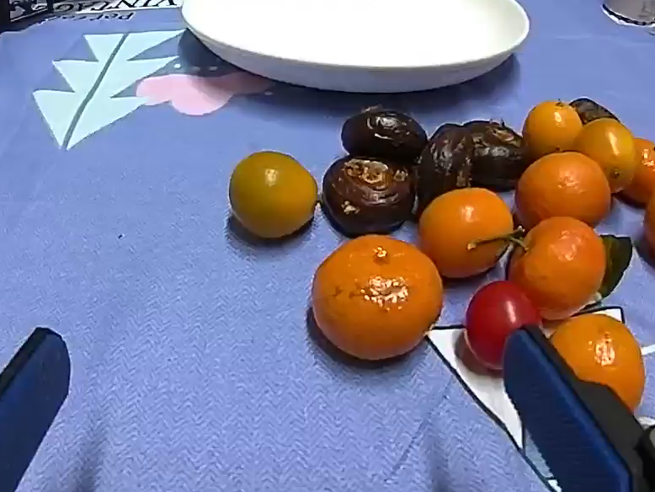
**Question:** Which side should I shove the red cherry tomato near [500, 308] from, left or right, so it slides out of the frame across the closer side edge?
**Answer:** left

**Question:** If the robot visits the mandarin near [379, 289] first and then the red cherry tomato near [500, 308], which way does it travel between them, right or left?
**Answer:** right

